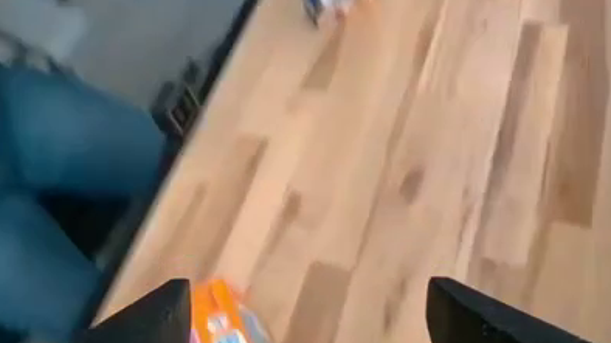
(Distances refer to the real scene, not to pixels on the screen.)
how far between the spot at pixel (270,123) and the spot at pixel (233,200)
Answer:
Best guess: 10.1 centimetres.
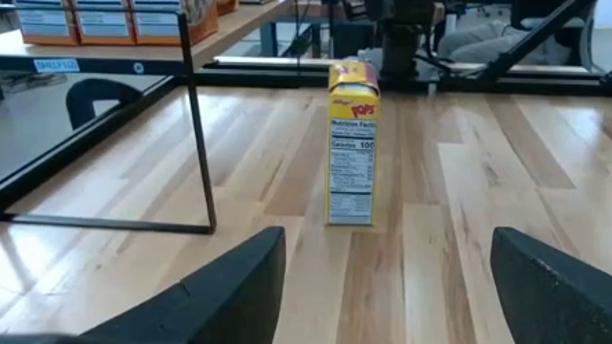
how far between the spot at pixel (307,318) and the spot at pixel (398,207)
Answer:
Best guess: 15.6 centimetres.
